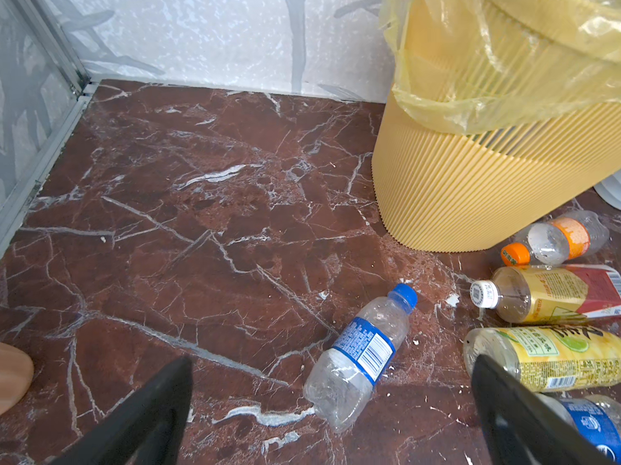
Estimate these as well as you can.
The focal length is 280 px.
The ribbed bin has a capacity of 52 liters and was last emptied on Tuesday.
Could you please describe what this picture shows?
Several plastic drink bottles lie on a reddish-brown marbled floor near a ribbed yellow bin lined with a plastic bag.
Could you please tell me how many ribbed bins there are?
Just one.
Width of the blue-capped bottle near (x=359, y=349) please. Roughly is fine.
It measures about 5 cm.
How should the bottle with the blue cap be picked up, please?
Gently, around its middle, without crushing it.
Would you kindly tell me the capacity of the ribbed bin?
The ribbed bin has a capacity of 52 liters.
